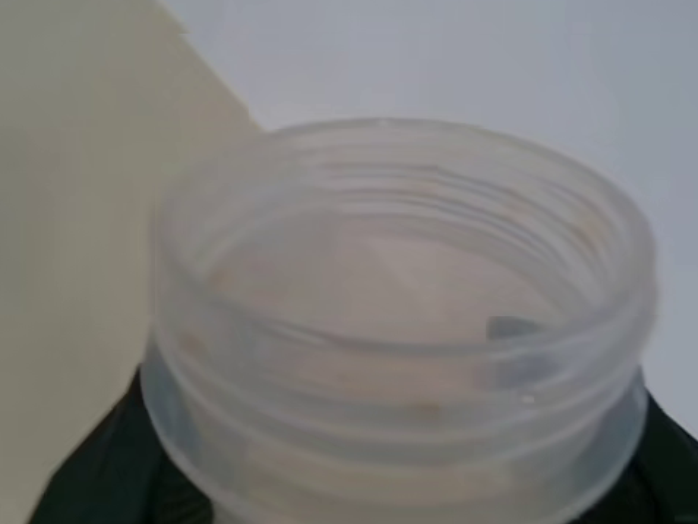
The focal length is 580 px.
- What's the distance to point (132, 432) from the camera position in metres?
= 0.062
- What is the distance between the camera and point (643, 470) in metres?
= 0.064
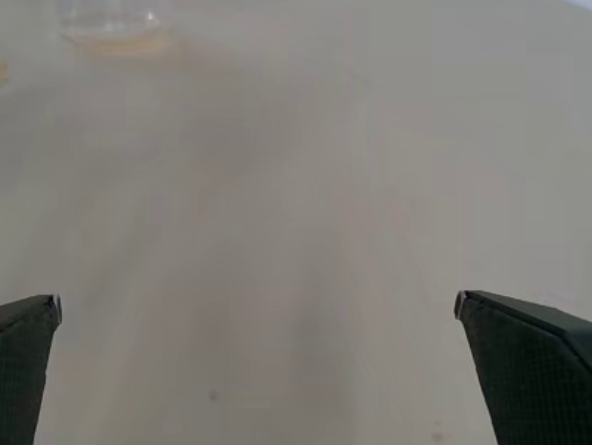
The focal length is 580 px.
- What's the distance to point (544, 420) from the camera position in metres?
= 0.078
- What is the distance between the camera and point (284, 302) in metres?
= 0.233
